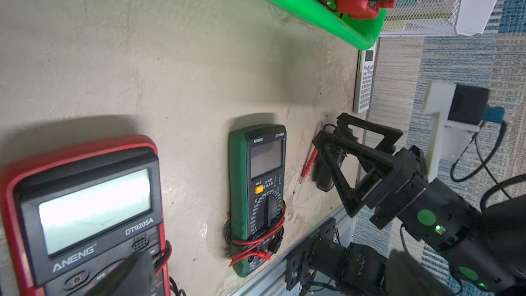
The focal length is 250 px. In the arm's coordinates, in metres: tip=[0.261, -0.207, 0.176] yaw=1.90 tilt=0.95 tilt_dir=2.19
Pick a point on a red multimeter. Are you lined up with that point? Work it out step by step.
Red multimeter: pixel (82, 215)
Going straight down, the gripper lands at: (123, 176)
Offset right in the picture ≈ -0.025 m
Offset up in the picture ≈ -0.016 m
Picture right, in the arm's axes = (cos(yaw), sin(yaw)) = (cos(1.90), sin(1.90)) = (-0.323, 0.946)
Picture up, in the arm's axes = (-sin(yaw), cos(yaw)) = (-0.946, -0.323)
Move = offset right × picture right + offset up × picture up = -0.025 × (-0.323, 0.946) + (-0.016) × (-0.946, -0.323) = (0.023, -0.018) m
New position = tip + move = (0.261, -0.207) + (0.023, -0.018) = (0.284, -0.225) m
Length of the move = √(0.023² + (-0.018)²) = 0.029 m
Lined up (within 0.02 m)? 0.029 ≥ 0.02, so no
